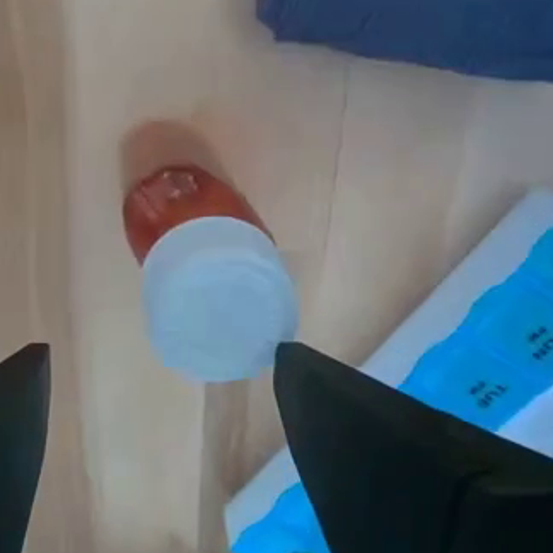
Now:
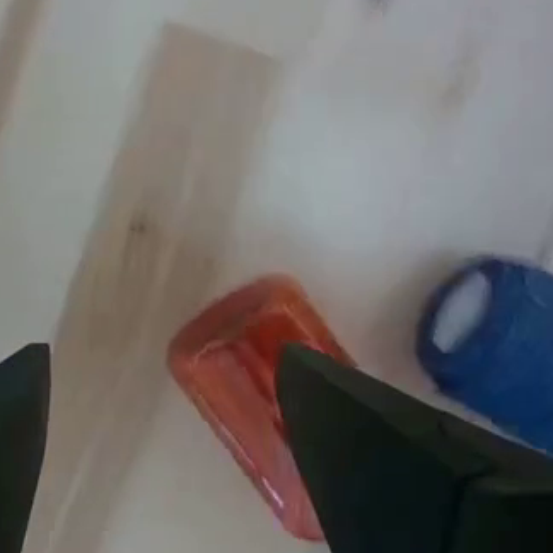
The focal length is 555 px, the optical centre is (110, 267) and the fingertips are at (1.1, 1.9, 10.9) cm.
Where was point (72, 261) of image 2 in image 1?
out of view
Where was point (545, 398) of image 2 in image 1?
out of view
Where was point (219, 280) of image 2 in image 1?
[68, 7]
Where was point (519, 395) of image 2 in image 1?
[331, 4]
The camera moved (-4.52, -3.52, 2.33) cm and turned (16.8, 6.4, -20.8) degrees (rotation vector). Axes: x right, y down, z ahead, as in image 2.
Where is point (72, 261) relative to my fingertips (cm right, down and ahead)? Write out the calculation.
In image 1: out of view, so can't triangulate
Depth by eye ≈ 16.6 cm
Right of the camera = (x − centre x) × depth ÷ focal length = (72 − 110) × 16.6 ÷ 555 = -1.1 cm
Down from the camera = (y − centre y) × depth ÷ focal length = (261 − 267) × 16.6 ÷ 555 = -0.2 cm
From the fingertips = (right, down, depth) − fingertips = (-1.1, -0.2, 16.6) − (1.1, 1.9, 10.9) = (-2.2, -2.1, 5.7) cm
Is that point where the fingertips would close? no
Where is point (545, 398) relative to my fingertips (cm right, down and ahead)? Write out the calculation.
In image 1: out of view, so can't triangulate
Depth by eye ≈ 13.4 cm
Right of the camera ≈ 10.7 cm
Down from the camera ≈ 3.2 cm
From the fingertips = (right, down, depth) − fingertips = (10.7, 3.2, 13.4) − (1.1, 1.9, 10.9) = (9.6, 1.3, 2.5) cm
Is that point where the fingertips would close? no
